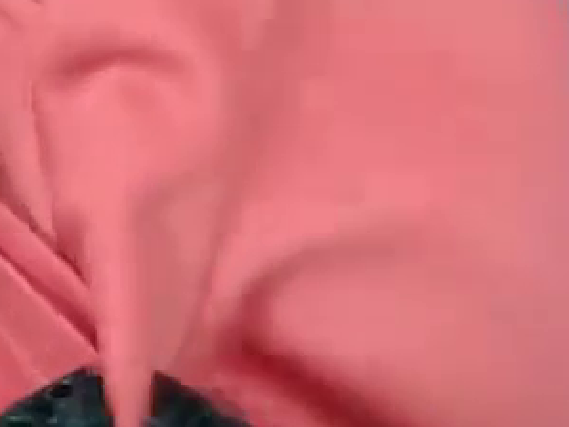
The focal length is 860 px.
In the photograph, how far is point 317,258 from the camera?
0.159 m

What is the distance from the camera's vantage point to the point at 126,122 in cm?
15.0

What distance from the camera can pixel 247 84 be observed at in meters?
0.157

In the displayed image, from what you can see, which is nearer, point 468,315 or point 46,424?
point 46,424

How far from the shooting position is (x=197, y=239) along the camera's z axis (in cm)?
15.4

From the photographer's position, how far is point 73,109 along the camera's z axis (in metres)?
0.150

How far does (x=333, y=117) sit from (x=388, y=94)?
1.1 centimetres

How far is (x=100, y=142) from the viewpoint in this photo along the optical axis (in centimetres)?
14.9

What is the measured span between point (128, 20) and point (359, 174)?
4.9cm

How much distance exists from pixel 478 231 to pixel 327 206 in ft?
0.090

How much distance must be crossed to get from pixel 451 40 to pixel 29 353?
0.095 metres

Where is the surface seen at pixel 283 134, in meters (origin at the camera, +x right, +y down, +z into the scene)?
(0.000, -0.014, 0.160)

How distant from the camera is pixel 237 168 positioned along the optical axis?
0.157 metres

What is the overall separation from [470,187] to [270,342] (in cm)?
4.5

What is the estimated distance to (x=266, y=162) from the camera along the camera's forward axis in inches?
6.26

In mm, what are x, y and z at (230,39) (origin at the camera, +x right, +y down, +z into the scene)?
(-10, -31, 155)

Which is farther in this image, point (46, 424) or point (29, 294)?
point (29, 294)

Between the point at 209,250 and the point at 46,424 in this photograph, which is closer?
the point at 46,424

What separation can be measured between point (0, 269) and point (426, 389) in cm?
8.0

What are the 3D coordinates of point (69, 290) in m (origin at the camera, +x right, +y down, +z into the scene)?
(-0.037, 0.013, 0.148)

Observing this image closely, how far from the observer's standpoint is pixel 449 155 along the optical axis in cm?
16.3
